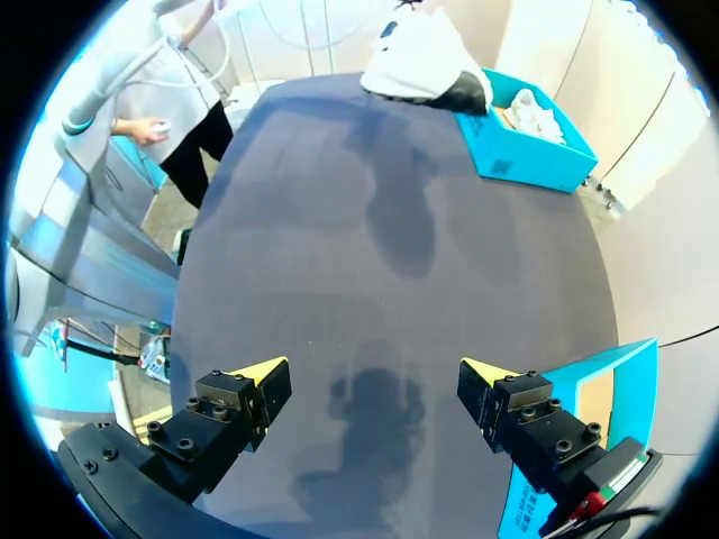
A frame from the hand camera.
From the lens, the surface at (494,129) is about 0.342 m away.
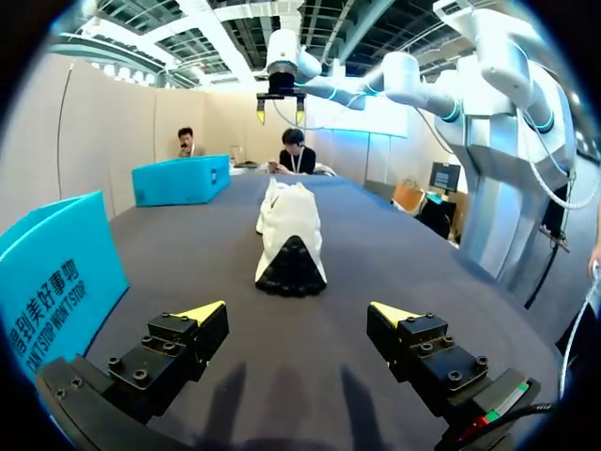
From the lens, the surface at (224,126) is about 2.317 m away.
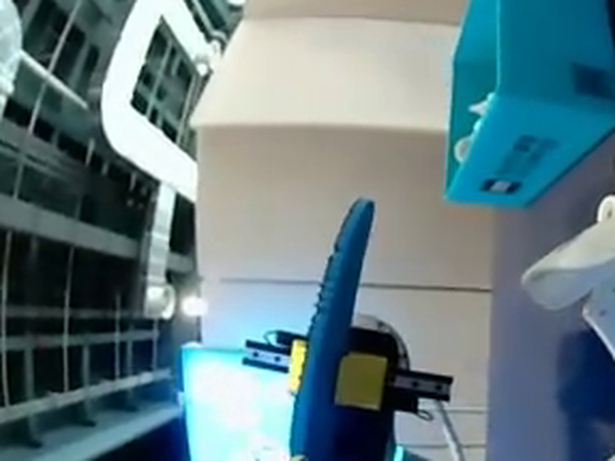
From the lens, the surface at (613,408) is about 0.340 m away.
